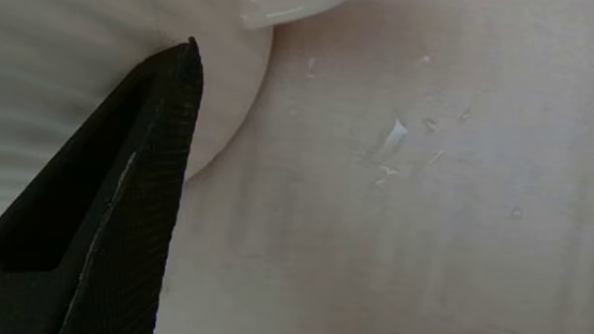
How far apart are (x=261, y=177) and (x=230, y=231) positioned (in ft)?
0.049

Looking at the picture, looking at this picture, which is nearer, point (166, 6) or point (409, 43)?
point (166, 6)

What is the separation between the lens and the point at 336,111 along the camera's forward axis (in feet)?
0.551

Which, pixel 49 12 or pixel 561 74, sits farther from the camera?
pixel 561 74

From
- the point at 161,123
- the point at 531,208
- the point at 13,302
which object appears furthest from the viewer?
the point at 531,208

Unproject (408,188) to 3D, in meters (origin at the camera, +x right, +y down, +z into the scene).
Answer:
(0.026, 0.005, 0.161)

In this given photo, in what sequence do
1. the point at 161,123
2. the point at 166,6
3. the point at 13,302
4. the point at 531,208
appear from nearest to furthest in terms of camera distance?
the point at 13,302
the point at 161,123
the point at 166,6
the point at 531,208

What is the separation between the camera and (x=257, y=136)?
174mm

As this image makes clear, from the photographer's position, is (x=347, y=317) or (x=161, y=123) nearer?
(x=161, y=123)

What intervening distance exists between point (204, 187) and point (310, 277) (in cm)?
3.5

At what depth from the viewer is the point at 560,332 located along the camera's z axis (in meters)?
0.146

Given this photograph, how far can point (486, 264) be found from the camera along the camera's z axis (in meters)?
0.153

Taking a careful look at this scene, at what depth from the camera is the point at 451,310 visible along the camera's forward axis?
15.5 cm

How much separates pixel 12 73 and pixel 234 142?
78mm

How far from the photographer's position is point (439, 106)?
16.0cm

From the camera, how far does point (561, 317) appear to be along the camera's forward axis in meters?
0.147

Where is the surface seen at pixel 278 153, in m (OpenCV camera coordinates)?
(-0.004, -0.004, 0.172)

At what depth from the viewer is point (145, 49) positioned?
119 mm

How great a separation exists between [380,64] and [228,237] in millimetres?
55

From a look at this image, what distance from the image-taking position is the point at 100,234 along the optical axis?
8.2 centimetres

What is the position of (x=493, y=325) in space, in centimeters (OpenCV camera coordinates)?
(4.4, 3.5, 15.1)

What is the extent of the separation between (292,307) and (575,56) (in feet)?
0.289

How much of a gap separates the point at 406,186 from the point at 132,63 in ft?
0.236
